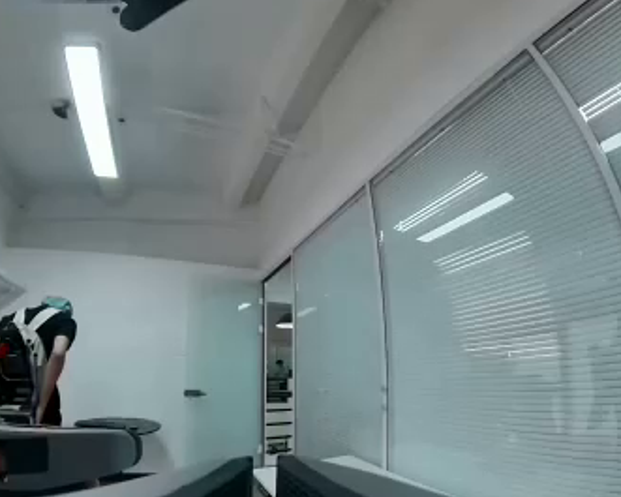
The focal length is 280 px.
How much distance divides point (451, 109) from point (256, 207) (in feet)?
10.37

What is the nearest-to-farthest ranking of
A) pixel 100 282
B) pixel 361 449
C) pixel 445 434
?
pixel 445 434 → pixel 361 449 → pixel 100 282

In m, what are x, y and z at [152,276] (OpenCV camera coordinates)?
(-1.926, 0.277, 3.159)

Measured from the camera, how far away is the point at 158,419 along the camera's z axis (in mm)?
2502

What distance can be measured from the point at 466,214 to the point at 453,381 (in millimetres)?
740

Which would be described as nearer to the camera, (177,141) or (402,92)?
(402,92)

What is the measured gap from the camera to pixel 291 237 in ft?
9.75

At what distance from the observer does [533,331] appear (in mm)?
877

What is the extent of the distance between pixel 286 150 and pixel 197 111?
1015 mm

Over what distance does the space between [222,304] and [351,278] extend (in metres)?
2.05

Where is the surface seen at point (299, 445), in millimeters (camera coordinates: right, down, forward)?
(-56, 1635, 1995)

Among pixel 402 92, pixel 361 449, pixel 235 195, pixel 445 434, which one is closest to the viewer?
pixel 445 434

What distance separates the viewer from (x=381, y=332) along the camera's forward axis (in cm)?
154.1

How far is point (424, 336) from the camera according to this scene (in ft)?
4.22

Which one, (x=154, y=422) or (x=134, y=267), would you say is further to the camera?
(x=134, y=267)

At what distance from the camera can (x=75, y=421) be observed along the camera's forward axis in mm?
2091

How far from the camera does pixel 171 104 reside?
254.3cm

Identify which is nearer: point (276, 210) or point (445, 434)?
point (445, 434)

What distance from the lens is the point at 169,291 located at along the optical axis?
124.72 inches

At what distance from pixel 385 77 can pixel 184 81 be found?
1.69 metres

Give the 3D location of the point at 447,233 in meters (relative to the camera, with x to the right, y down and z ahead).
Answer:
(0.649, -0.089, 1.335)

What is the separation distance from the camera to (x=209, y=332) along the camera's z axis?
3.16 m

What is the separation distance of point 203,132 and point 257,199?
1.41 meters
